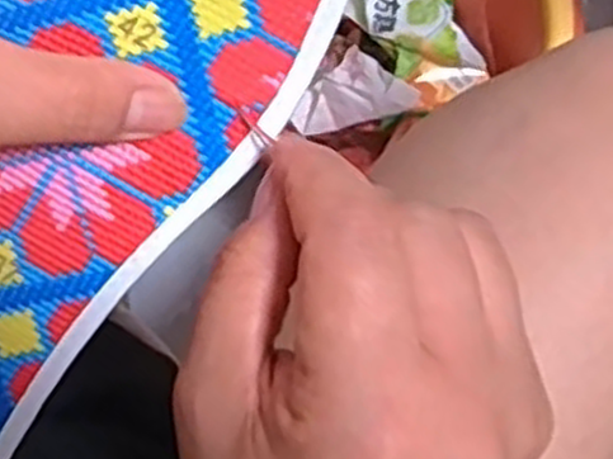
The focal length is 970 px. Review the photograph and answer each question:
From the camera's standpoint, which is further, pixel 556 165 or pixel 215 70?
pixel 556 165

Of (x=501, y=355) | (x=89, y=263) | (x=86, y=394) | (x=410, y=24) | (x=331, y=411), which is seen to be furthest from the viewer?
(x=410, y=24)

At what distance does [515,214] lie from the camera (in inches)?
16.12

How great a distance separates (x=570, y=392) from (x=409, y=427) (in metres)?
0.223

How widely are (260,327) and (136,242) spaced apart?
0.051 meters

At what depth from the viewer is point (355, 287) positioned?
202 mm

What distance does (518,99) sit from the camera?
43.4 centimetres

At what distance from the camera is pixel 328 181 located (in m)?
0.216

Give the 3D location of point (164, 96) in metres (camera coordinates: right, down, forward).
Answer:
(-0.035, -0.033, 0.236)

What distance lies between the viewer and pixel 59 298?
264 millimetres

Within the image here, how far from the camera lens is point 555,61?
43.9 centimetres

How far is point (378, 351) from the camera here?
20.0cm

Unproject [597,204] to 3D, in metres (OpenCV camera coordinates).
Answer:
(0.116, -0.011, 0.405)

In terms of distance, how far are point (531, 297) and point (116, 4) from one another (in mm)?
237

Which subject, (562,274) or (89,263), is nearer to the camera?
(89,263)

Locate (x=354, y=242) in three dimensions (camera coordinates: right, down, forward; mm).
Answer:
(10, 3, 205)

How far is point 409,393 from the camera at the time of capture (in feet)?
0.655

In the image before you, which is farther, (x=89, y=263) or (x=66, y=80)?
(x=89, y=263)

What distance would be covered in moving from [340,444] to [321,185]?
0.180 feet

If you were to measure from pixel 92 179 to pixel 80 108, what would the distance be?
0.035 meters

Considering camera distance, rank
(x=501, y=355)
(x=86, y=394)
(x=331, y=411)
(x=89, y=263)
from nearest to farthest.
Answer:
1. (x=331, y=411)
2. (x=501, y=355)
3. (x=89, y=263)
4. (x=86, y=394)

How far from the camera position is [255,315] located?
0.227 m

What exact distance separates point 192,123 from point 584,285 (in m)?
0.215
